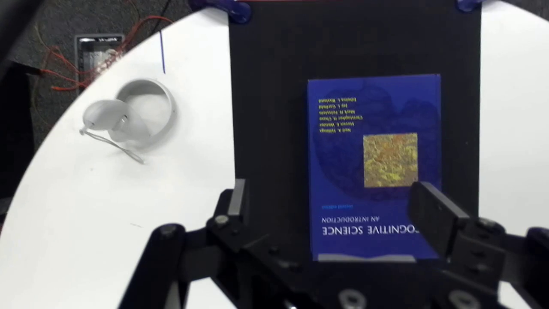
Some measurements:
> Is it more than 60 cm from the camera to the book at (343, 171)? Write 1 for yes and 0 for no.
0
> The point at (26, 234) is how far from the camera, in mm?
Close to 473 mm.
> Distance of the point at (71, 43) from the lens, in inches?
Maybe 47.3 in.
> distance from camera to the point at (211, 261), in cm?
The depth is 11.0 cm.
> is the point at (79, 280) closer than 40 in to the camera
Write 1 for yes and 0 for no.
1
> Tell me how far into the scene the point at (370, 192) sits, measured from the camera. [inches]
That's 16.1 in.
